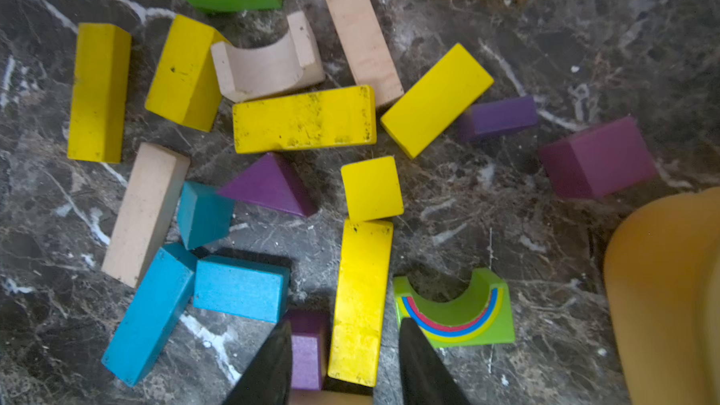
Relative to the gripper, the purple cube @ 308,348 is on the left.
The Euclidean distance from the gripper fingertips to the rainbow arch @ 456,316 is 3.3 in.
To be level with the yellow bar @ 360,299, the gripper must still advance 2.0 in.
The z-distance from the camera to the purple cube @ 308,348 is 5.9 in.
In image space, the end effector points at the purple cube @ 308,348 after moving down.
